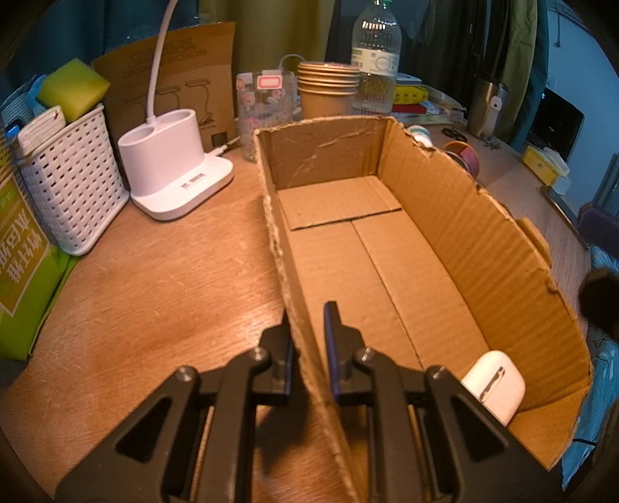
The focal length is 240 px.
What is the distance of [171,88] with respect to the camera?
18.7 centimetres

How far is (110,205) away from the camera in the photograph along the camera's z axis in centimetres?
17.7

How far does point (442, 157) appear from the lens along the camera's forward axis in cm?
14.1

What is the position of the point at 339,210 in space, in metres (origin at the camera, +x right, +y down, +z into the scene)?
(0.028, -0.034, 0.198)

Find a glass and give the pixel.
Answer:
(265, 112)

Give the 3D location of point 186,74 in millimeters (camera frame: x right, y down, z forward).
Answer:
(-133, -195, 183)

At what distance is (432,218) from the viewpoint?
166 mm

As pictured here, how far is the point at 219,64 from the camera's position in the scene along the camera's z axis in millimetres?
193

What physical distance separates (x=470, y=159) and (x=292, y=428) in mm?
289

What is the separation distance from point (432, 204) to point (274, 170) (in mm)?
136

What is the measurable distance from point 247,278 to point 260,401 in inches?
3.81

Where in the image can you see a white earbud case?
(495, 387)

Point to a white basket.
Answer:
(74, 186)

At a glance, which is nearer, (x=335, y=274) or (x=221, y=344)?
(x=221, y=344)

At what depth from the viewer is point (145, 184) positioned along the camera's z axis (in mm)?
186

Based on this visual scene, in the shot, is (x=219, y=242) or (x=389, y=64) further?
(x=389, y=64)

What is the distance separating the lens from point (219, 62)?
7.52 inches

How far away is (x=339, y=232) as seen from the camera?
0.600 ft

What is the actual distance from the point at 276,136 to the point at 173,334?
165mm

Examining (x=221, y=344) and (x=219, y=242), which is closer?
(x=221, y=344)
